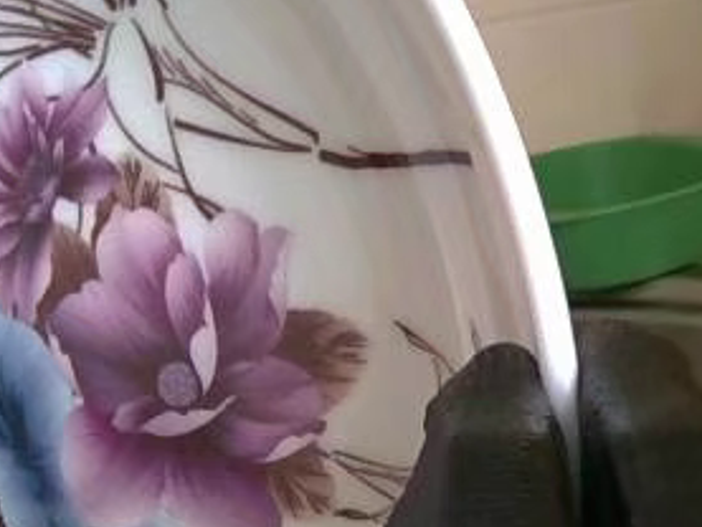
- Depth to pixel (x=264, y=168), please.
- 12.6 centimetres
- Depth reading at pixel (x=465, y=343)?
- 11.3 centimetres
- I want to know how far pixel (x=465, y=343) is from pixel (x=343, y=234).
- 2.0 centimetres
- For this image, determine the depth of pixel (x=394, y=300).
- 11.8 centimetres
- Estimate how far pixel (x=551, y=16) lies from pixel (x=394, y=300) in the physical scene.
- 45.6 centimetres
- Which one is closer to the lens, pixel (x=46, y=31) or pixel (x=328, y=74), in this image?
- pixel (x=328, y=74)
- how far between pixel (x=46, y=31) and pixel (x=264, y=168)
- 3.7 centimetres
